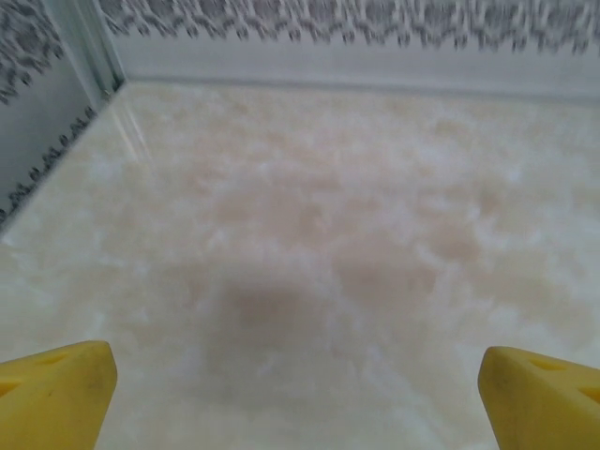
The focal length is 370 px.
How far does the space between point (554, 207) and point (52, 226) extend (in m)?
0.405

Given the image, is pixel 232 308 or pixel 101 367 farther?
pixel 232 308

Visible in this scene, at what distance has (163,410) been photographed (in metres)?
0.205

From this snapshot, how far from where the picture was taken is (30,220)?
30.1cm

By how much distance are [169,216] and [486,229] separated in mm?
249

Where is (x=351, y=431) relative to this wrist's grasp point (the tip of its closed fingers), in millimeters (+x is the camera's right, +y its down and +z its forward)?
(30, 75, 102)

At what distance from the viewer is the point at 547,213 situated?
28.9 cm

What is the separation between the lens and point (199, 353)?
0.739ft

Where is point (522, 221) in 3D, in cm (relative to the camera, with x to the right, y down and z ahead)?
(17.8, -0.5, 28.4)

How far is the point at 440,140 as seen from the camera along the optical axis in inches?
13.79

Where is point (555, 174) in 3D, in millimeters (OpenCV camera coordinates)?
(227, -46, 316)

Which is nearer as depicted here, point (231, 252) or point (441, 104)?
point (231, 252)

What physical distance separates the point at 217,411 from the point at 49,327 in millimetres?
128

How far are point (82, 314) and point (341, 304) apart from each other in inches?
6.84

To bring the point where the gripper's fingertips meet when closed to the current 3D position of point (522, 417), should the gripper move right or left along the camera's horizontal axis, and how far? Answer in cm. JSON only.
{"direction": "right", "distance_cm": 4.8}

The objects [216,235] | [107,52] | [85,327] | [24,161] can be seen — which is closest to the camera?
[85,327]

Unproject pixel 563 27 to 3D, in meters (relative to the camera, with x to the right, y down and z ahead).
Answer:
(0.272, -0.202, 0.368)

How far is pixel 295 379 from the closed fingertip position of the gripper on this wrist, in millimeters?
132

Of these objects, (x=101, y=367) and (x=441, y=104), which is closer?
(x=101, y=367)

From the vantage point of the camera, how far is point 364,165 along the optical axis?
33.1 centimetres

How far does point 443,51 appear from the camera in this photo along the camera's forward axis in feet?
1.315

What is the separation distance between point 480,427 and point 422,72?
365 mm

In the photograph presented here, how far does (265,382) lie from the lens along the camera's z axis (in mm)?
213

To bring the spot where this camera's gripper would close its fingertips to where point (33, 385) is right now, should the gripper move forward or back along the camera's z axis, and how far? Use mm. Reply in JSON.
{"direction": "back", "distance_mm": 26}

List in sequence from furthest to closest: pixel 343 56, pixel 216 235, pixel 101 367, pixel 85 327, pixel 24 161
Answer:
pixel 343 56 > pixel 24 161 > pixel 216 235 > pixel 85 327 > pixel 101 367

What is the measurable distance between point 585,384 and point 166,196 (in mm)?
299

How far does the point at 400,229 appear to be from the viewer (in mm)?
283
